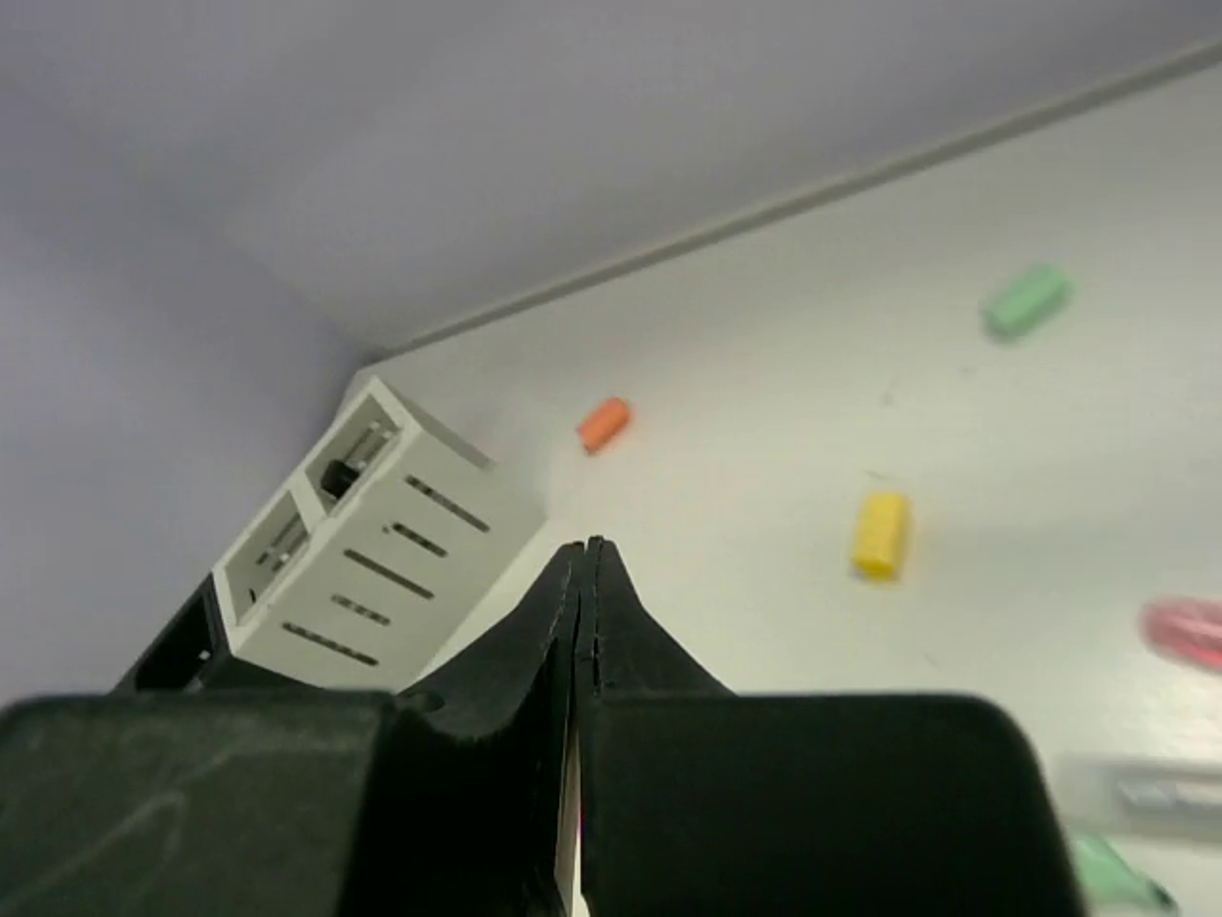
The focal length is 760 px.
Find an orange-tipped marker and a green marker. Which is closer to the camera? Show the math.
Orange-tipped marker: pixel (613, 415), depth ≈ 55.4 cm
Green marker: pixel (1041, 291), depth ≈ 39.5 cm
Compare the depths: 39.5 < 55.4
Closer: green marker
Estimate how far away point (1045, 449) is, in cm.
36.7
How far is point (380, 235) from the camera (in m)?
0.762
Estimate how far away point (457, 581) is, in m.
0.538
